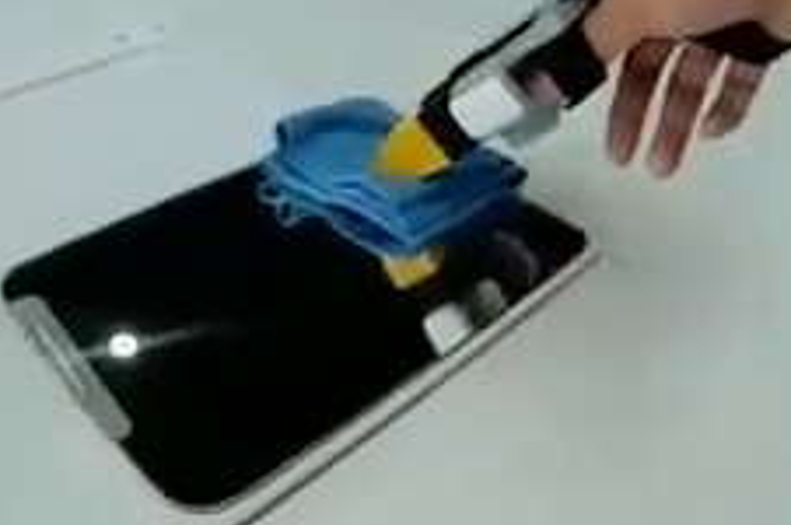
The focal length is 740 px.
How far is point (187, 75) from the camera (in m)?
0.497
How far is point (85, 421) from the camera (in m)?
0.242
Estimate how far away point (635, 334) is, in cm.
29.7
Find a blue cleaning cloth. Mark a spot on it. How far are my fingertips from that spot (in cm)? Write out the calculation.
Where the fingertips would meet: pixel (360, 519), depth ~ 12.4 cm
Blue cleaning cloth: pixel (320, 173), depth ~ 35.6 cm
Forward = object depth - fingertip depth = 35.6 - 12.4 = 23.2 cm
Right of the fingertips ~ -2.4 cm
Down from the fingertips ~ -8.0 cm
Total distance = sqrt(forward**2 + right**2 + down**2) = sqrt(23.2**2 + (-2.4)**2 + (-8.0)**2) = 24.7 cm
